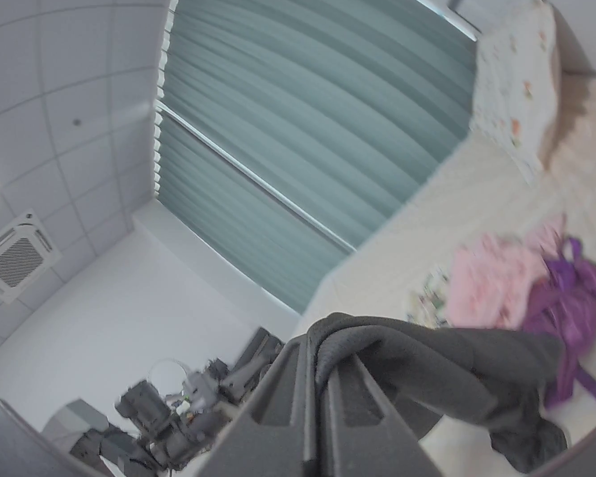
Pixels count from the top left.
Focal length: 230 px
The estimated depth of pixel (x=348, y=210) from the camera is 1.90 m.
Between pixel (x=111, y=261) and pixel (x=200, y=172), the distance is 1.97 m.
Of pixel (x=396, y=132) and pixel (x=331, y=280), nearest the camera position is pixel (x=396, y=132).
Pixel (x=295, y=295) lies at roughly 3.06 m from the camera.
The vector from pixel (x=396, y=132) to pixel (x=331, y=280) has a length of 1.18 m.
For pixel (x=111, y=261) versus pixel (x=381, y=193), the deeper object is pixel (x=111, y=261).
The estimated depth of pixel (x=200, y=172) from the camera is 2.44 m.
